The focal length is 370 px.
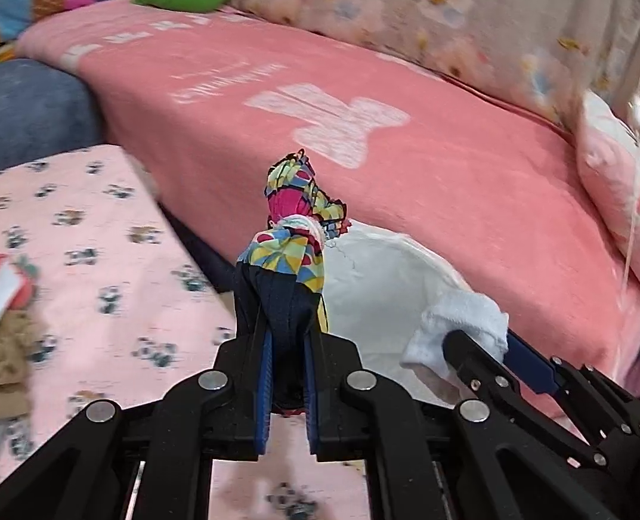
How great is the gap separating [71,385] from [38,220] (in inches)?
8.61

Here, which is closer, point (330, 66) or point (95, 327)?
point (95, 327)

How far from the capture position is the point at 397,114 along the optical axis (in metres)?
0.647

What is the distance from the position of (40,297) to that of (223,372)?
0.313 meters

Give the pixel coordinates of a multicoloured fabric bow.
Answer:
(289, 262)

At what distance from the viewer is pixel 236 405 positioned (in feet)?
0.254

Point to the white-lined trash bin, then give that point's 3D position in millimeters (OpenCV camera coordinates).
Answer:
(382,292), at (84, 45, 491)

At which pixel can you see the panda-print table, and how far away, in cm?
(119, 280), 32.3 cm

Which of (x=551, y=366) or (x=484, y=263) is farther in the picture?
(x=484, y=263)

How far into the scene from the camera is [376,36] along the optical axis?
0.925 metres

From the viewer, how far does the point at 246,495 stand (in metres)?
0.228

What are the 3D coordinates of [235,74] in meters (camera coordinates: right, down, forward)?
(-0.159, -0.352, 0.623)

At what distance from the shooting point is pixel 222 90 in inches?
21.68

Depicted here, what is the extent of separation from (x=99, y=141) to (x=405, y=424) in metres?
0.883

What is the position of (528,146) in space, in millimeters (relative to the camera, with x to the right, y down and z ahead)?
(474, -235, 699)

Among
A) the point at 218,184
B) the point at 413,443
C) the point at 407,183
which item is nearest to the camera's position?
the point at 413,443

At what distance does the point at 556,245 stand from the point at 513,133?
0.374m

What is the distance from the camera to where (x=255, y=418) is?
0.075 metres

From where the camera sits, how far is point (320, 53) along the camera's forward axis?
2.706ft

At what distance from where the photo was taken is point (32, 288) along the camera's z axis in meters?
0.280
